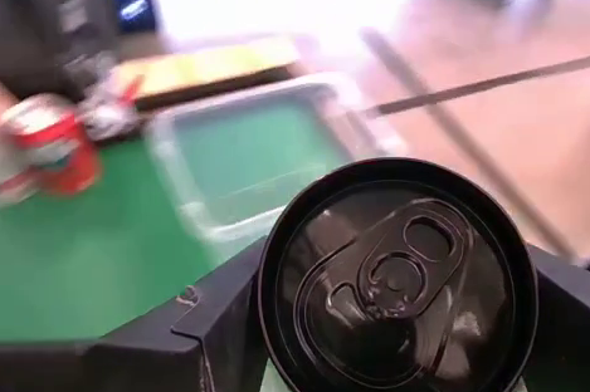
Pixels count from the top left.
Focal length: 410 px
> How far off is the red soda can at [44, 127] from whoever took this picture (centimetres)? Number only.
45.0
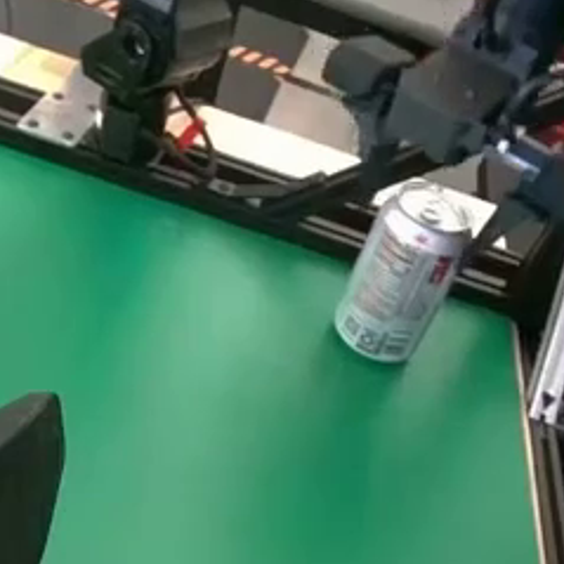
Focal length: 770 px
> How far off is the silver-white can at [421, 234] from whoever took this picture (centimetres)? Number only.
49.7
